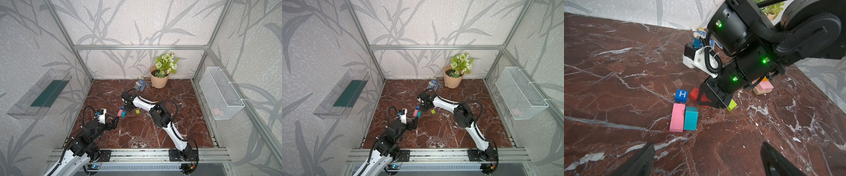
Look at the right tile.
- Quick one: depth of the surface at (x=818, y=139) (cm)?
- About 35.4 centimeters
- what depth is the tower near (x=763, y=88) at
(Unit: cm)
- About 38.9 centimeters
- The surface at (x=599, y=13) vs the surface at (x=581, y=50), which is nearer the lens?
- The surface at (x=581, y=50)
- need distance the tower near (x=763, y=88) to the surface at (x=600, y=145)
(Unit: cm)
- About 45.0 centimeters
